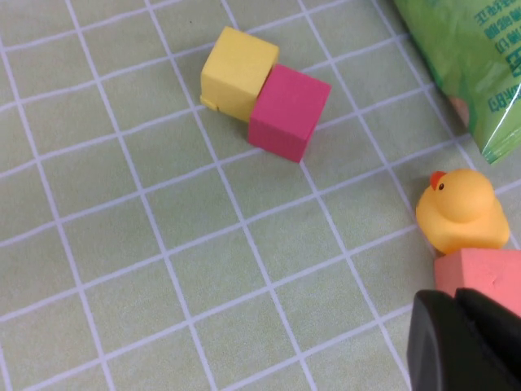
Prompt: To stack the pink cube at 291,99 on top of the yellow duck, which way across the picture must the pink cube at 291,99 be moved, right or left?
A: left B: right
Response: B

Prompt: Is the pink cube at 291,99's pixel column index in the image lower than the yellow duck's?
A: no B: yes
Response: B

